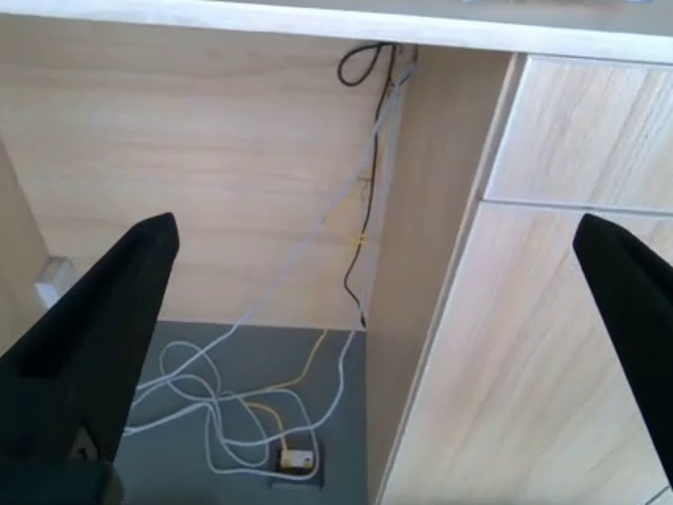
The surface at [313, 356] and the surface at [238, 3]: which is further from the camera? surface at [313, 356]
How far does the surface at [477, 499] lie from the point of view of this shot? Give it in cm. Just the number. 87.9
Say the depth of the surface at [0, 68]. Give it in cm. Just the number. 88.3
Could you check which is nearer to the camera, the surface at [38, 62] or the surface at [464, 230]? surface at [464, 230]
